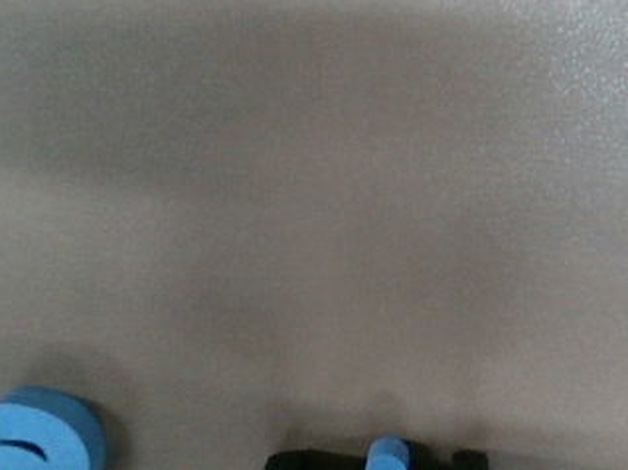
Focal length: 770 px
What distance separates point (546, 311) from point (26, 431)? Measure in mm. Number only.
102
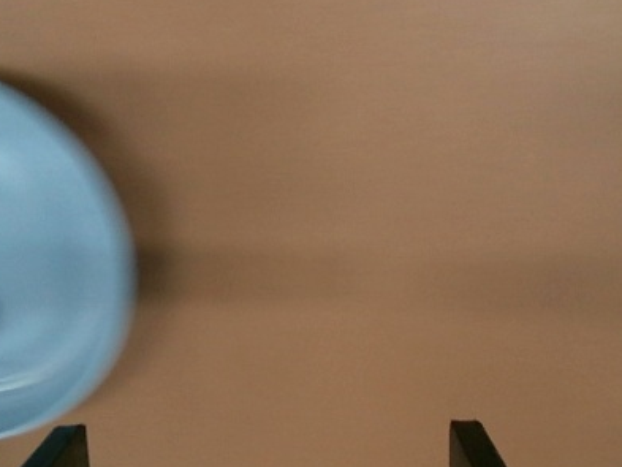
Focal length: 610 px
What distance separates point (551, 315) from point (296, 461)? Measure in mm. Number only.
168
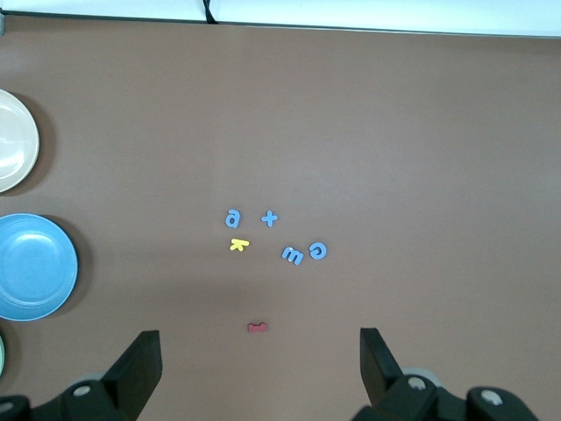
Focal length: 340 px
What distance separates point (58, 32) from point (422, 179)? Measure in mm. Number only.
746
